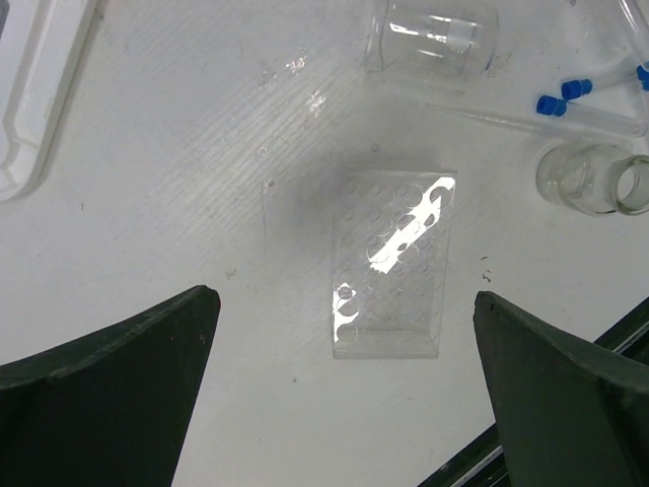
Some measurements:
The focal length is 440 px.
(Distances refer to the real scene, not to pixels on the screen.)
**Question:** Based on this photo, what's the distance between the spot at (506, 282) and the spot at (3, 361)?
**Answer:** 0.379 metres.

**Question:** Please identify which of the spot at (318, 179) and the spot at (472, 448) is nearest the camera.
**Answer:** The spot at (318, 179).

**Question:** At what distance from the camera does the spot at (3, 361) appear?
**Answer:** 0.335 metres.

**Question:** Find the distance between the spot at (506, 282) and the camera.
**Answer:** 0.330 metres.

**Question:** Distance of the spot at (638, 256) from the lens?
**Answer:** 0.327 metres.

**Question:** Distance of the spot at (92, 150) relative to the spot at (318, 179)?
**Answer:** 0.151 metres.

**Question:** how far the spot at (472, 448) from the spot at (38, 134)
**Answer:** 0.402 metres.

